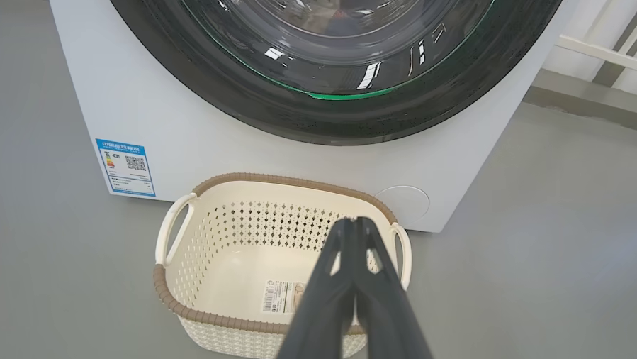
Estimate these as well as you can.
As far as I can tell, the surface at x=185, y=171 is 0.529 m from the camera.
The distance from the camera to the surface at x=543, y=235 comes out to 0.676 m.
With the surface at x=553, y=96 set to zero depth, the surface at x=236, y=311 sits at -0.670 m.
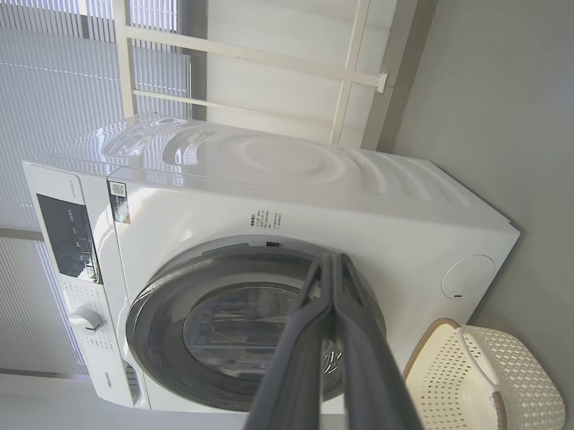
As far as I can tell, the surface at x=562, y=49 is 0.409 m from the camera.
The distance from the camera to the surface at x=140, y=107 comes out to 1.101 m.
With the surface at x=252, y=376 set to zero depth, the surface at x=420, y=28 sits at 0.214 m.
